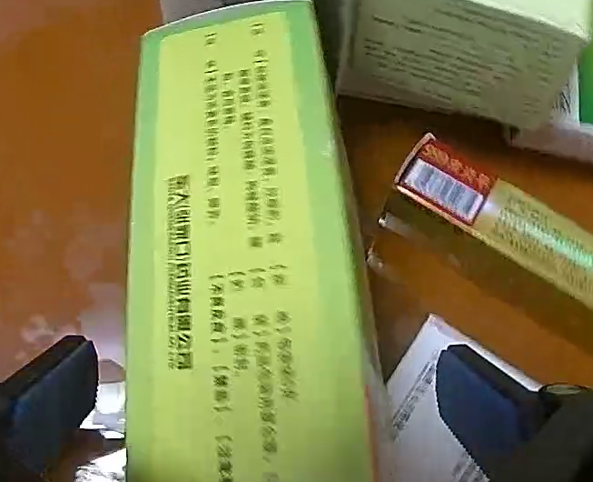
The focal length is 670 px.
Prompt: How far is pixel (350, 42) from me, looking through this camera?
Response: about 20.5 cm

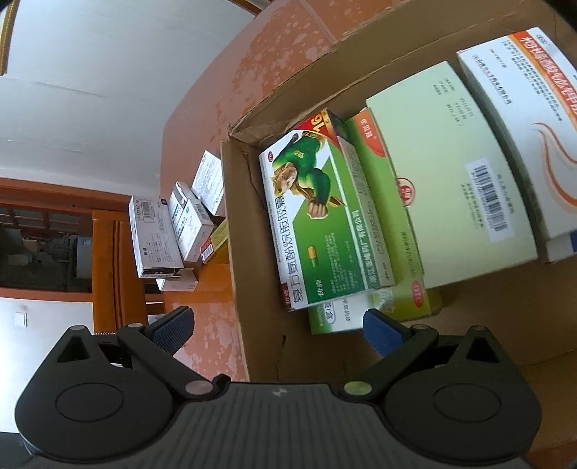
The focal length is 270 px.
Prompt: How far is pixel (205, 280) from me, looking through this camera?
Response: about 39.2 cm

